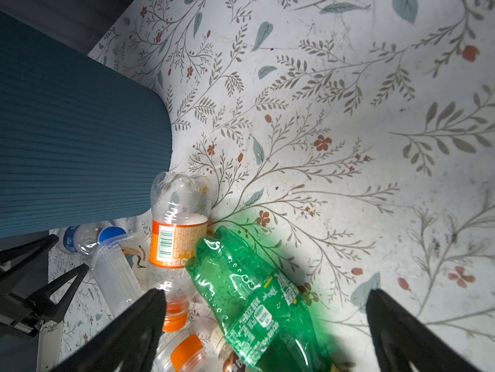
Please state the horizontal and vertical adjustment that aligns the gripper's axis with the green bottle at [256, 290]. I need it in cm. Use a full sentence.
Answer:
To center the green bottle at [256, 290] on the tool axis, the gripper moves 0.7 cm left and 6.7 cm down.
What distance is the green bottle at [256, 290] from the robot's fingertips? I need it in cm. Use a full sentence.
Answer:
Right now, the green bottle at [256, 290] is 8.8 cm from the gripper tips.
